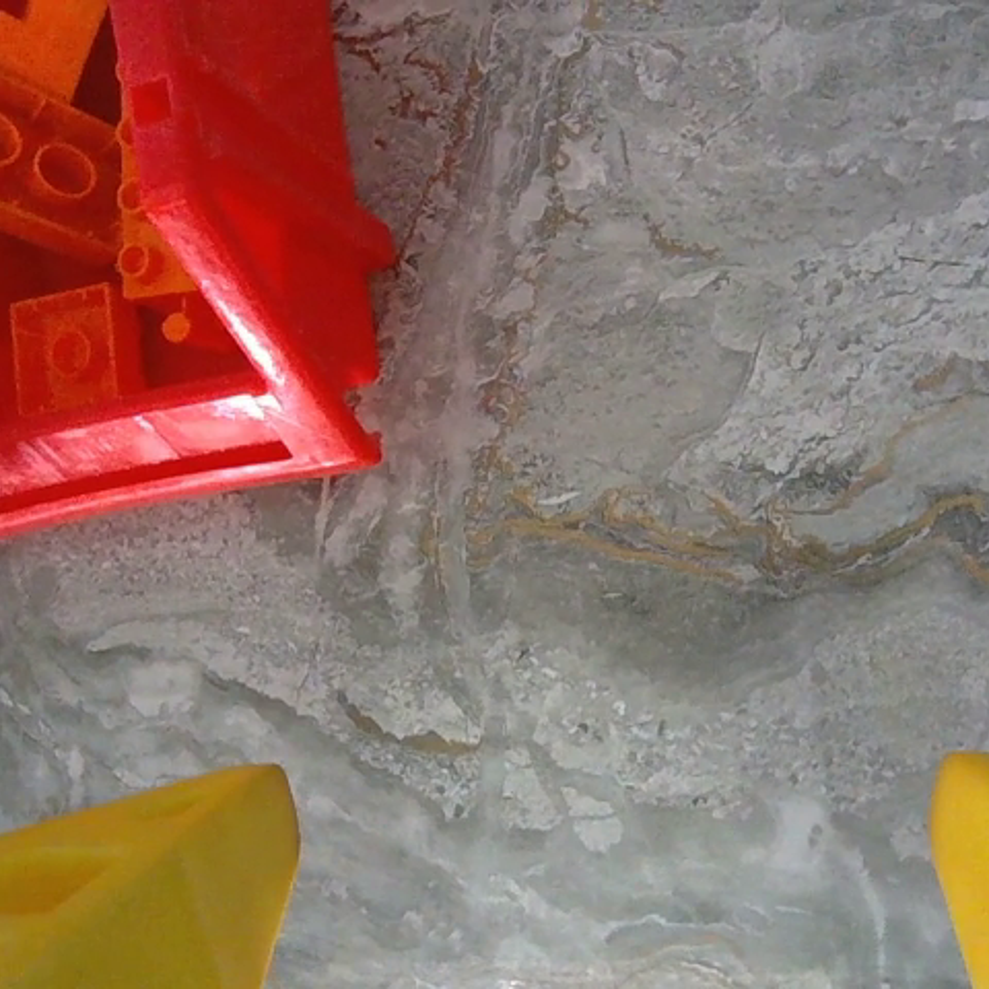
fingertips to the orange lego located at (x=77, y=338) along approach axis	13.8 cm
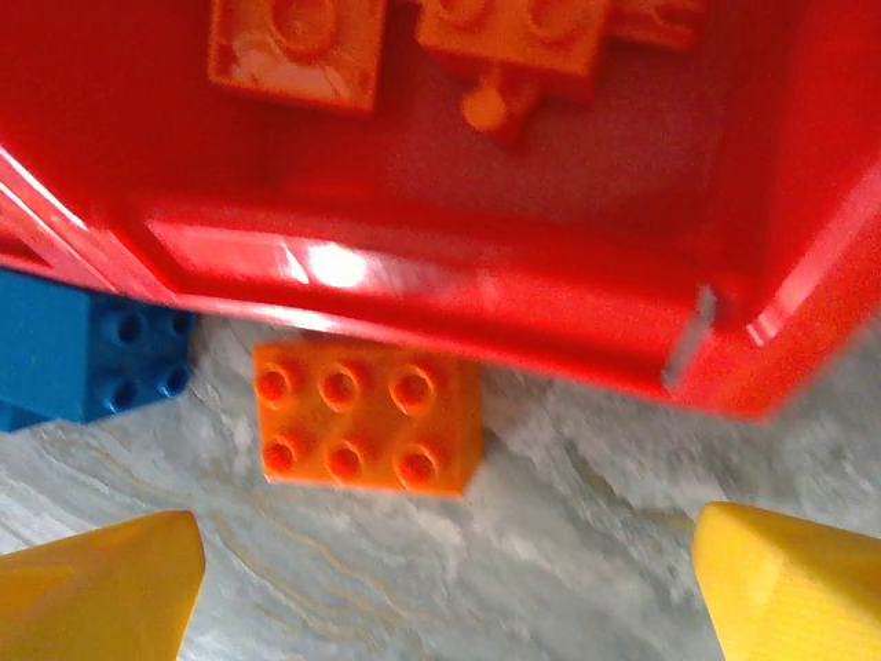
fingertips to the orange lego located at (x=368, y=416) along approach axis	2.5 cm
